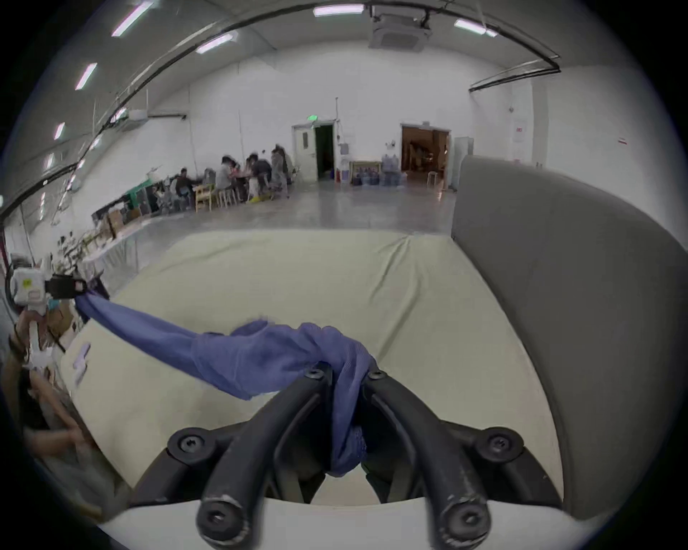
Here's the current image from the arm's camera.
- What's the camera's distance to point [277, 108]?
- Roughly 5.01m.
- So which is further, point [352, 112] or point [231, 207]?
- Point [352, 112].
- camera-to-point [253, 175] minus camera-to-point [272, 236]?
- Roughly 2.92m.
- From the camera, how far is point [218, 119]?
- Roughly 5.07m.
